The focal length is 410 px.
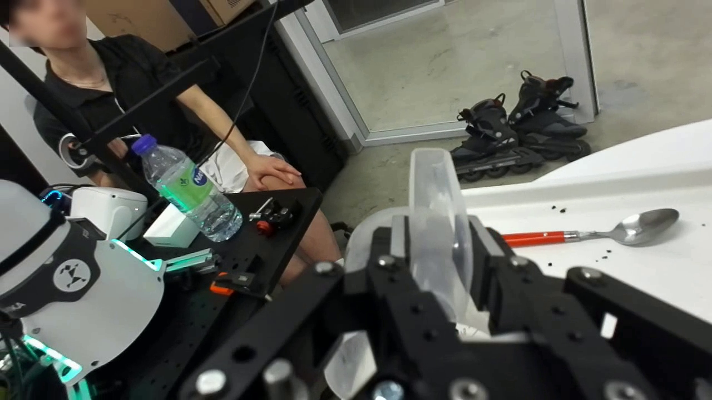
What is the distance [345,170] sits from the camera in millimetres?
2608

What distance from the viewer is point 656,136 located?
0.551 meters

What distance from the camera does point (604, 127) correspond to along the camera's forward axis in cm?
172.9

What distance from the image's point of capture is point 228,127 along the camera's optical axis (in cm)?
147.0

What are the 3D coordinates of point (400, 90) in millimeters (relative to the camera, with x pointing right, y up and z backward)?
(339, 841, -3093)

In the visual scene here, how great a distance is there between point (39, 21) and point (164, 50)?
0.591 m

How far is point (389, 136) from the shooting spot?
264.8 cm

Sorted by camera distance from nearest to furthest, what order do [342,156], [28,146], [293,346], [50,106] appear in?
[293,346] → [50,106] → [28,146] → [342,156]

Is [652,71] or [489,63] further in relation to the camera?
[489,63]

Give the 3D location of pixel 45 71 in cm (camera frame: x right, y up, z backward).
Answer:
(-98.8, 41.4, -130.1)

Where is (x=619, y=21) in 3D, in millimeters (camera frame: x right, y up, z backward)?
(1407, 957, -2172)

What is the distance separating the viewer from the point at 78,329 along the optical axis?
0.477m

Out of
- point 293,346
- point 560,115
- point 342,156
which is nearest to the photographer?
point 293,346

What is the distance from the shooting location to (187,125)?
1499 mm

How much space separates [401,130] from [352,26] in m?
2.223

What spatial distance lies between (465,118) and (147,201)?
1.575m

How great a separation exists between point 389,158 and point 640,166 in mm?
1973

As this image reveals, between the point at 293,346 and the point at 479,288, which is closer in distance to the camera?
the point at 293,346

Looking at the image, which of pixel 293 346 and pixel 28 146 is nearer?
pixel 293 346

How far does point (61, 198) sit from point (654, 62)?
2.283 m

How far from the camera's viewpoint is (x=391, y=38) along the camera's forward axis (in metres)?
3.896

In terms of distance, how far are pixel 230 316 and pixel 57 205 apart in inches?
21.41

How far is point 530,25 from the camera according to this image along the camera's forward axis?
2826 mm
